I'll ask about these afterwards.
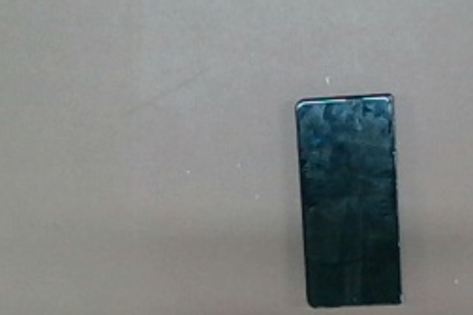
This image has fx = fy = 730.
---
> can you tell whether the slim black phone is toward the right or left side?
Right.
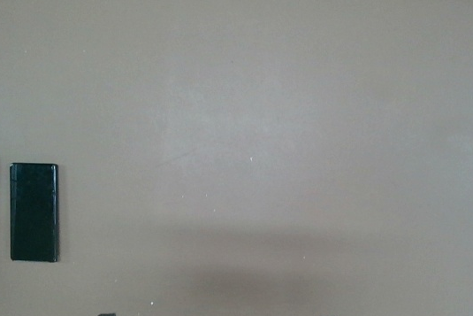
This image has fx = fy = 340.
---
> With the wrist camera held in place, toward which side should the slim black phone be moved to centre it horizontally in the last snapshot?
Right.
